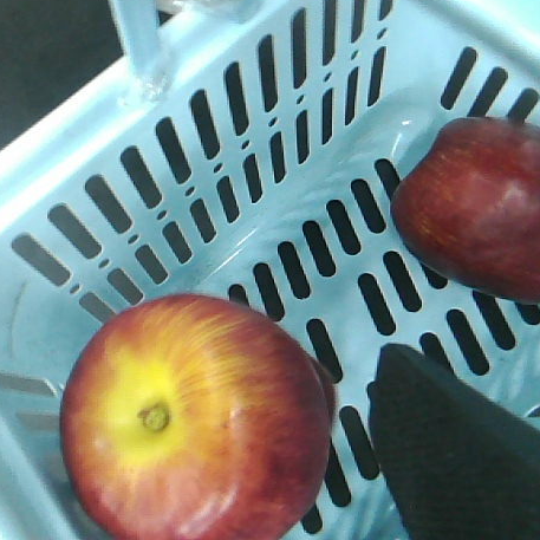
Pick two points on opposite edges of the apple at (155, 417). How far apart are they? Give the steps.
Real span ≈ 8.2 cm
Endpoints: (60, 417), (332, 417)
Span in the image = 332 - 60 = 272 px
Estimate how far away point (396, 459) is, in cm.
10.9
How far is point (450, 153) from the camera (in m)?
0.256
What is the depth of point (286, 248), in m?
0.320
